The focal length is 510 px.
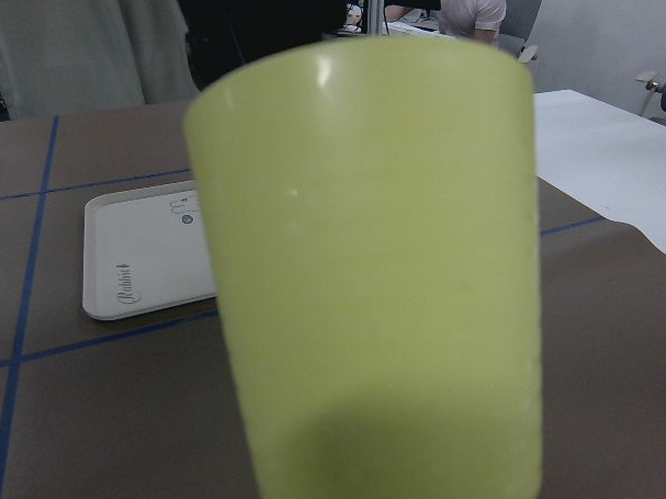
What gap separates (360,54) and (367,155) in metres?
0.017

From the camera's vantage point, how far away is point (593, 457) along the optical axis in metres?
0.435

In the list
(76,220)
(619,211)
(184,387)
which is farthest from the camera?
(619,211)

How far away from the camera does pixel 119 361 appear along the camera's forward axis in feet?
1.734

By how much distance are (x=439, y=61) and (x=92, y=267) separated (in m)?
0.659

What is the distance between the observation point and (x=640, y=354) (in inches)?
21.08

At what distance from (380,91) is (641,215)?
1.062m

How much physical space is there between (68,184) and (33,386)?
18.42 inches

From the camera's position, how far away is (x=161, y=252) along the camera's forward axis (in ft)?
2.272

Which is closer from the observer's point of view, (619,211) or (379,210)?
(379,210)

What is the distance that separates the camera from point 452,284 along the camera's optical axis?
0.097 m

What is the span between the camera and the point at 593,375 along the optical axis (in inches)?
20.13

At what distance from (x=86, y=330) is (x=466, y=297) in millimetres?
563

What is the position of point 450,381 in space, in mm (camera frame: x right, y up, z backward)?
(23, -25, -98)

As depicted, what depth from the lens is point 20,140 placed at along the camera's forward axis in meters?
1.028

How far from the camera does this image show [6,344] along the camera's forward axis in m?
0.547

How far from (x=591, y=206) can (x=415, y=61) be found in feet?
3.416

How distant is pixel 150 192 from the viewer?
83.2 centimetres

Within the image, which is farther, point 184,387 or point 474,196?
point 184,387

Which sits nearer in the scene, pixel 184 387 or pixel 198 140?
pixel 198 140

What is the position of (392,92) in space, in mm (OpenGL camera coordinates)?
(11, 28, -91)

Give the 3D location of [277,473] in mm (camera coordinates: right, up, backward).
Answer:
(-13, -50, -113)

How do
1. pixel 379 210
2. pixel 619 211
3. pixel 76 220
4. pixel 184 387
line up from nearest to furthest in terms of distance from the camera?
pixel 379 210, pixel 184 387, pixel 76 220, pixel 619 211
